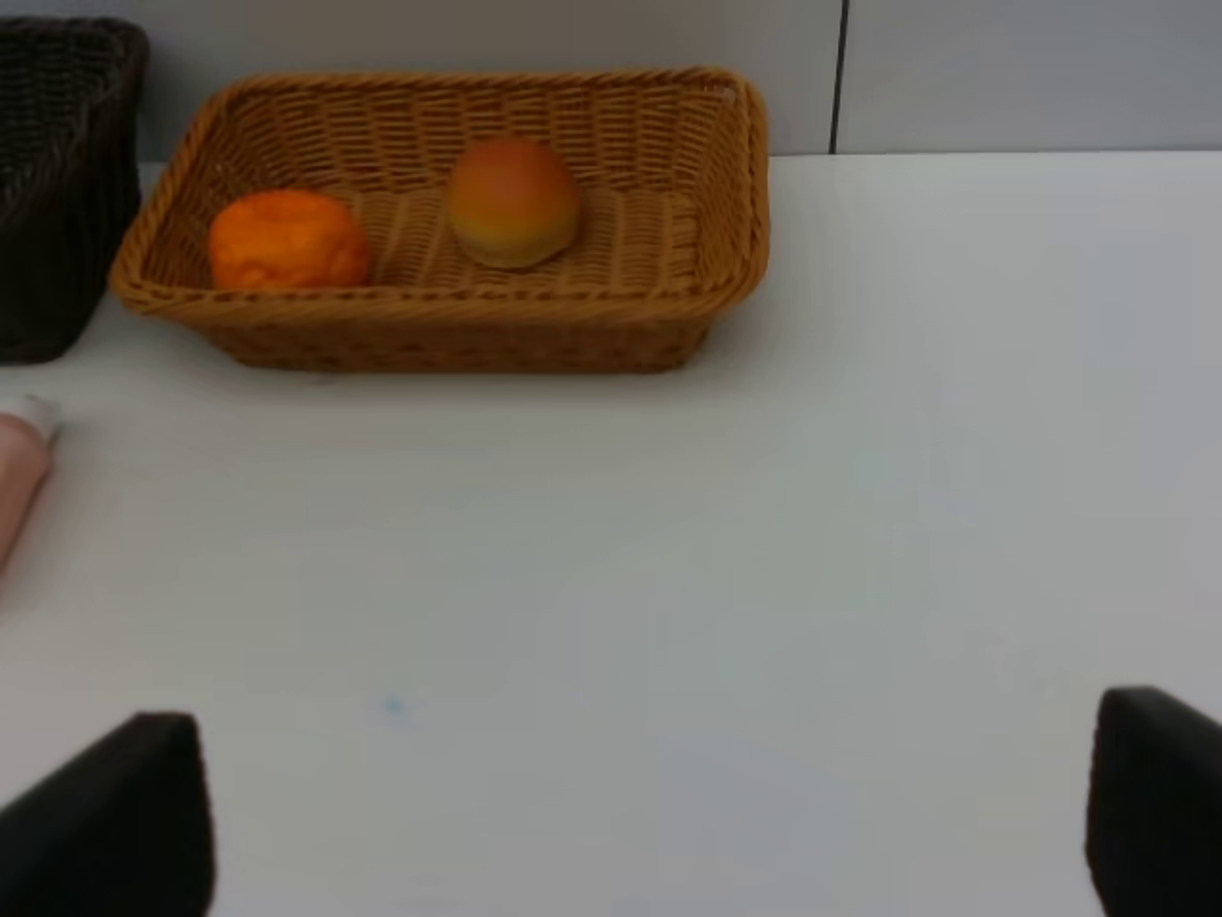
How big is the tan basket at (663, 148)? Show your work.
Real size ≈ 28.8 cm
Edge pixels: (132, 227), (765, 219)
Size in pixels = √((765 - 132)² + (227 - 219)²) = 633 px
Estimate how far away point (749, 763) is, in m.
0.404
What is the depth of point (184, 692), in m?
0.440
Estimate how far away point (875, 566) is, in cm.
45.8
